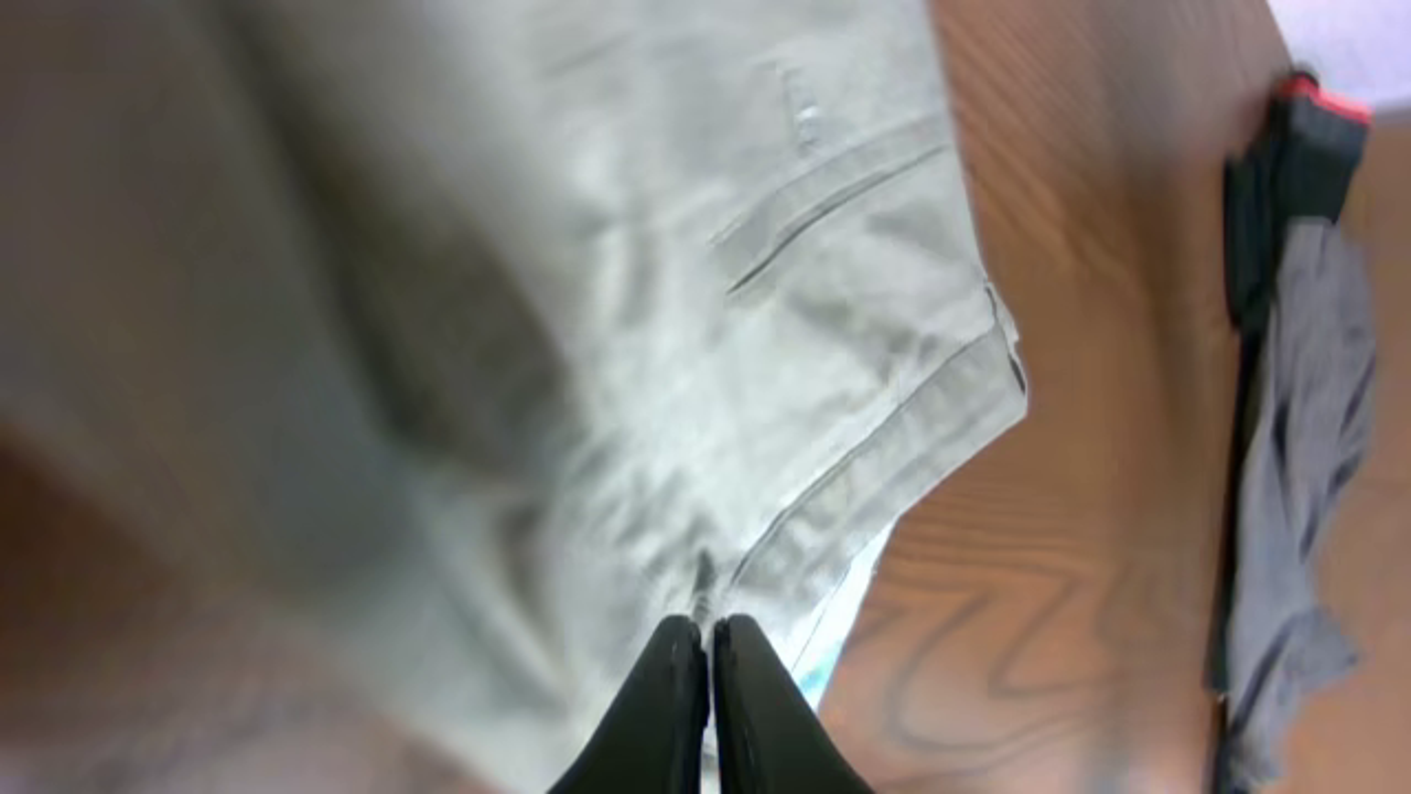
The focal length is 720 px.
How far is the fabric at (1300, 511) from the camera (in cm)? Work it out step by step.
Physical span ≈ 50.3 cm
Opposite edges: (1284, 734), (1322, 221)
Span in pixels = √((1322 - 1284)² + (734 - 221)²) = 514 px
Depth = focal length × physical span / span in pixels = 720 × 50.3 / 514 = 70.5 cm
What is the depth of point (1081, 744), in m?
0.450
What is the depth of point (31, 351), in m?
0.119
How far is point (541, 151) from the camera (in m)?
0.176
